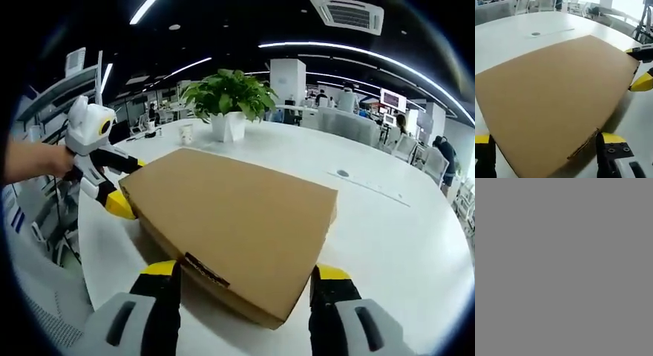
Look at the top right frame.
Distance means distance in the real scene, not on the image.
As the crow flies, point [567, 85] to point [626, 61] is 16.0 centimetres.
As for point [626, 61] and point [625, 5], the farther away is point [625, 5].
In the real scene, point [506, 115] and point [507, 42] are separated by 40.5 centimetres, point to point.
